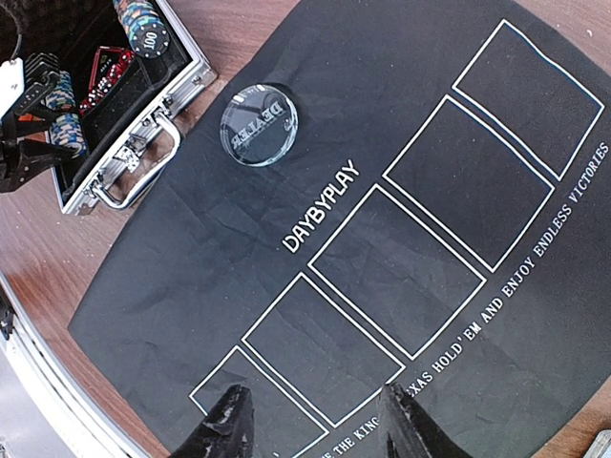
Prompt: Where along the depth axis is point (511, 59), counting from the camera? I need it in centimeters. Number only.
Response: 17.2

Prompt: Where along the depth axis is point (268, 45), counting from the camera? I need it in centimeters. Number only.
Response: 23.0

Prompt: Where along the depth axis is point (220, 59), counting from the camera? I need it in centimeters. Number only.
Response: 25.3

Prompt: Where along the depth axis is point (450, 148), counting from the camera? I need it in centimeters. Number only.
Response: 19.0

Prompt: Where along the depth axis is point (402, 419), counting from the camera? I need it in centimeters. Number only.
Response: 7.0

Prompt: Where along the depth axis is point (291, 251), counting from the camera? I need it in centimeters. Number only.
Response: 22.0

